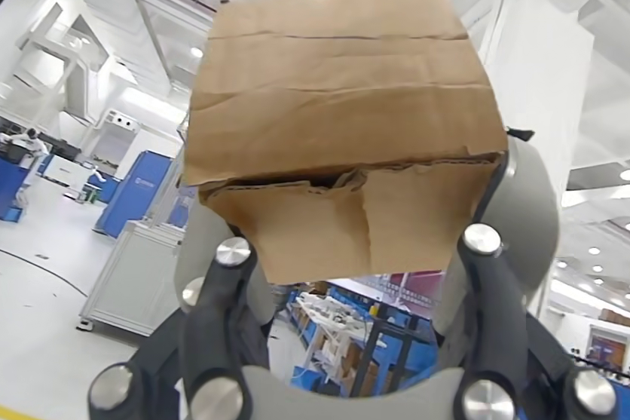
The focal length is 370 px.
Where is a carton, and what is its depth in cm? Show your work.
Pixel: (343, 107)
Edges: (184, 149), (501, 121)
Apparent size = √((501 − 184)² + (149 − 121)²) = 318 px
Real size ≈ 8.3 cm
Distance from the camera = focal length × real size ÷ apparent size = 370 × 8.3 ÷ 318 = 9.7 cm
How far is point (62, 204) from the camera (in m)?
5.733
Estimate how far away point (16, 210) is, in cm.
463.0
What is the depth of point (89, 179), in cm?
608.7
